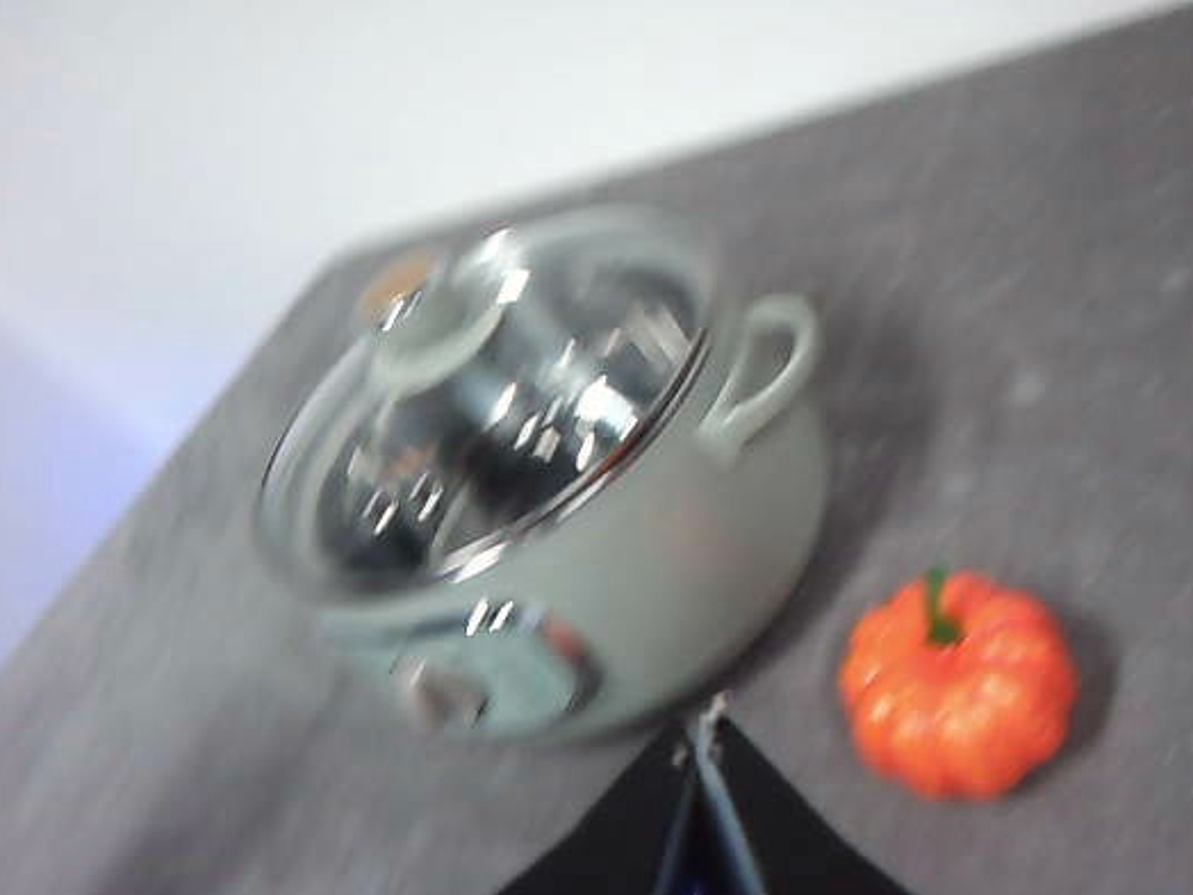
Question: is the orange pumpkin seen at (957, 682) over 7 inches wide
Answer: no

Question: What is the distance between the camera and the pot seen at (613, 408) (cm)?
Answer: approx. 55.6 centimetres

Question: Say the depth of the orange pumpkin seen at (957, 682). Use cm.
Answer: approx. 35.1 centimetres

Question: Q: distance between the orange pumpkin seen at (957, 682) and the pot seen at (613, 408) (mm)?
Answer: approx. 273 millimetres

